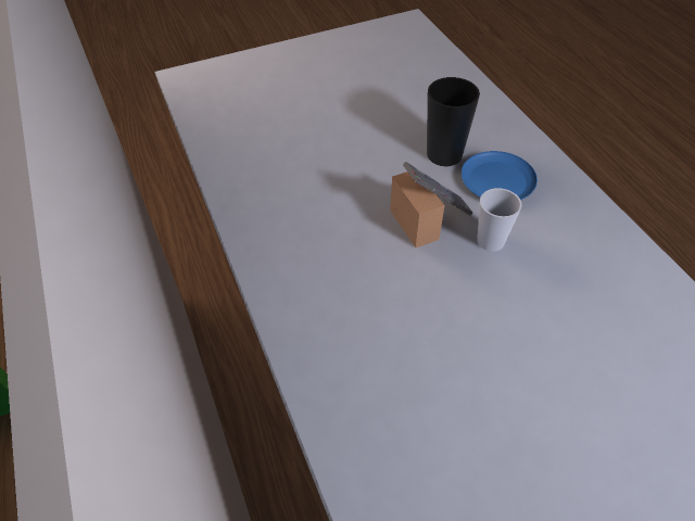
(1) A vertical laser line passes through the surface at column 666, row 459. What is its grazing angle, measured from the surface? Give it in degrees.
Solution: 90 degrees.
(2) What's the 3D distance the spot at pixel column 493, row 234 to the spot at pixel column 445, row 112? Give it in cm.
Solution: 25 cm.
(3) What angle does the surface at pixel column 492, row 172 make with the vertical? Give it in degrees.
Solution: 90 degrees.
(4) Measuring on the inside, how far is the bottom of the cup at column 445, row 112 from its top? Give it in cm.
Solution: 15 cm.
